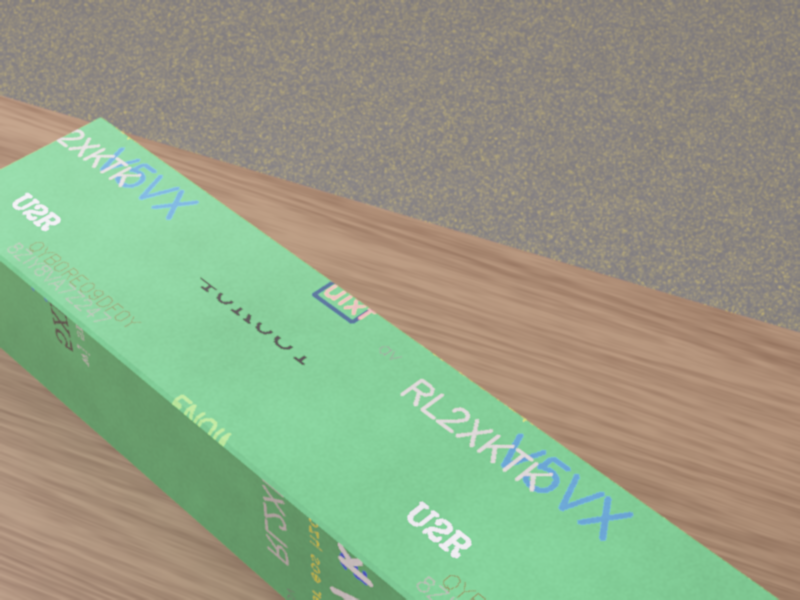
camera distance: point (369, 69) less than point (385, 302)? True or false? False
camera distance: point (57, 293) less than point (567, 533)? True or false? False
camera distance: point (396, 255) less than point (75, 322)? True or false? False
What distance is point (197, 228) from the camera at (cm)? 35.7
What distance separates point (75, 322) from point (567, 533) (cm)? 11.6
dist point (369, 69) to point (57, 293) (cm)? 155.7
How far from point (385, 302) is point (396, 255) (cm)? 1.8
